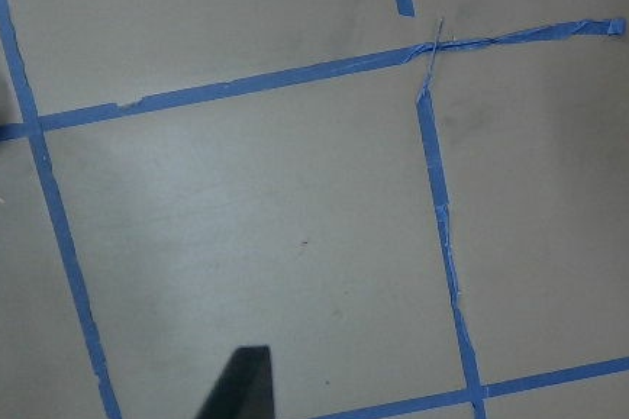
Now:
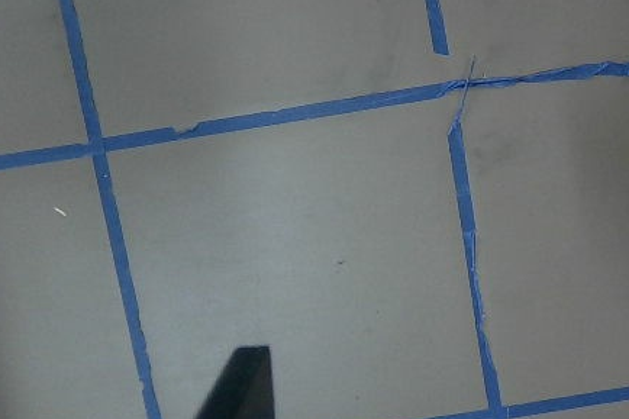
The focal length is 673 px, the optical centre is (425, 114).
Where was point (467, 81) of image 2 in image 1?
[435, 45]
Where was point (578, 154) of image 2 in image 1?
[556, 120]
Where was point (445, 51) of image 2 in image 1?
[411, 12]
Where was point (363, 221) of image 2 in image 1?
[327, 197]
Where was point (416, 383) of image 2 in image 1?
[390, 365]
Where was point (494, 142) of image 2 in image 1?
[467, 110]
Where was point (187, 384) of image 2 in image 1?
[146, 376]
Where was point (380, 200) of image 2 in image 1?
[345, 175]
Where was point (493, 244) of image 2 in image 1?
[468, 217]
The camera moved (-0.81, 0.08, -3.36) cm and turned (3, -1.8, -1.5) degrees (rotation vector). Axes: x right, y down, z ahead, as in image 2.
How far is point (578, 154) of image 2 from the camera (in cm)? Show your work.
Match in image 1: (556, 120)
Lens distortion: small
Without the rotation = (556, 120) rotated by (-3, 1.8, 1.5) degrees = (578, 159)
Parallax in y = 159 - 154 = 5 px, too small to triangulate
Estimated depth ~ 46.5 cm
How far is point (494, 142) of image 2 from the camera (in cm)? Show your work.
Match in image 1: (467, 110)
Lens distortion: small
Without the rotation = (467, 110) rotated by (-3, 1.8, 1.5) degrees = (488, 147)
Parallax in x = 488 - 494 = -6 px, too small to triangulate
Estimated depth ~ 46.4 cm
